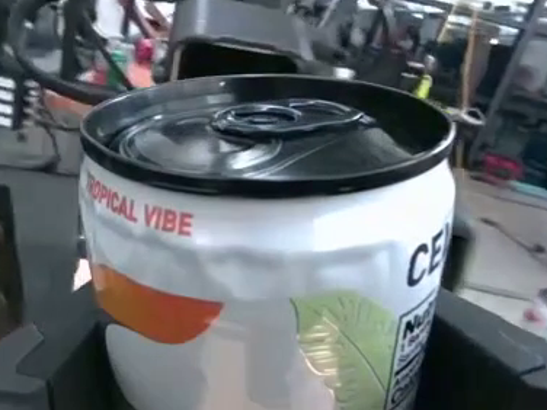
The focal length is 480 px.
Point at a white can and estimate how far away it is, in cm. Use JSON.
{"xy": [266, 195], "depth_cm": 5.0}
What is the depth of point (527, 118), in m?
4.108
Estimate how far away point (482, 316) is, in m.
0.076
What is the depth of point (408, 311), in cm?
6.1
